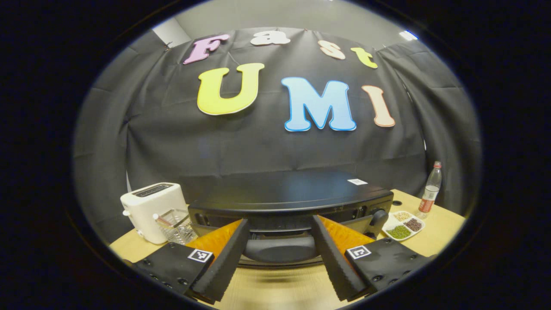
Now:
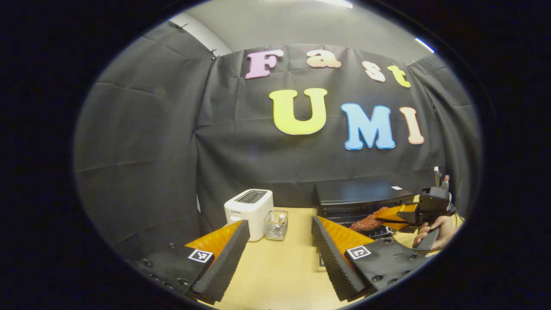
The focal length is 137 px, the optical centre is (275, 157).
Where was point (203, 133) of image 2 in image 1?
[132, 123]
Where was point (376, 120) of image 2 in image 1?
[328, 96]
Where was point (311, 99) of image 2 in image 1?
[242, 75]
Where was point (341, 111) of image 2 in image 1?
[281, 86]
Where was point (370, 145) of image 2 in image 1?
[321, 126]
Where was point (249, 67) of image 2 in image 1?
[190, 53]
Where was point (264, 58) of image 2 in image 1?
[208, 43]
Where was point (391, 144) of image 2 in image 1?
[351, 126]
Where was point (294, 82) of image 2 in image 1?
[230, 61]
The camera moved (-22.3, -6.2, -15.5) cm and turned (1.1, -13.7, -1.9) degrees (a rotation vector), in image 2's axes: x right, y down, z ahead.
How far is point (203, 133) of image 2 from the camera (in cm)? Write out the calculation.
Same point in image 1: (132, 123)
Lens distortion: too large to triangulate
Depth by eye ≈ 76.5 cm
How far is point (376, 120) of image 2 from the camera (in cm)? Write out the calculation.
Same point in image 1: (328, 96)
Lens distortion: too large to triangulate
Depth by eye ≈ 69.0 cm
